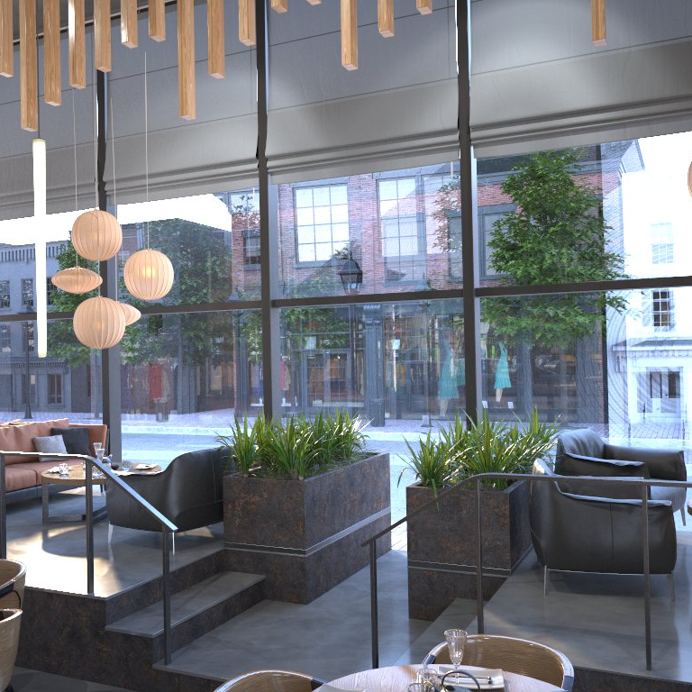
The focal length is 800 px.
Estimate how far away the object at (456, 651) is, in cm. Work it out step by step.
Opposite edges: (448, 629), (458, 668)
Actual size ≈ 14.6 cm
Apparent size = √((458 - 448)² + (668 - 629)²) = 40 px
Depth = focal length · actual size / apparent size = 800 · 14.6 / 40 = 292.0 cm
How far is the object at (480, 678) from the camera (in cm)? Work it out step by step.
Opposite edges: (439, 677), (503, 677)
Actual size ≈ 24.1 cm
Apparent size = 503 - 439 = 64 px
Depth = focal length · actual size / apparent size = 800 · 24.1 / 64 = 301.2 cm
